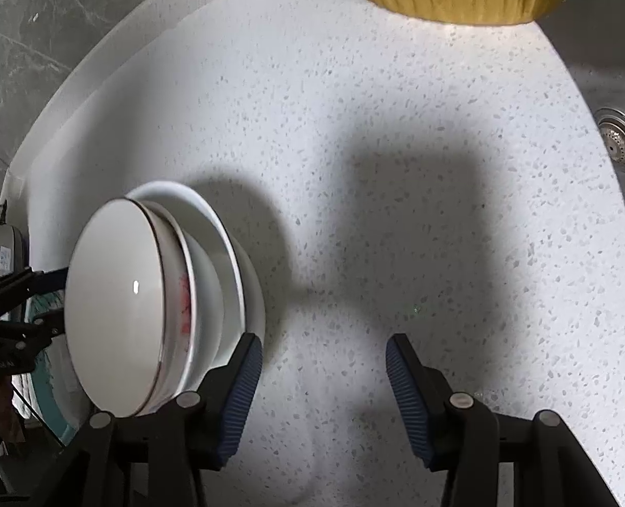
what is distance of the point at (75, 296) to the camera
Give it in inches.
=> I'd say 5.6in.
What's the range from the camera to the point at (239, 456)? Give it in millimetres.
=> About 187mm.
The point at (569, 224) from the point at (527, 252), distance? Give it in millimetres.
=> Approximately 33mm.
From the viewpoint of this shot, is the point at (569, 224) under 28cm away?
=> Yes.
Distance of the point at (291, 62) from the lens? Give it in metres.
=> Around 0.219m.
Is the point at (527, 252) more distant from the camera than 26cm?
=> No.
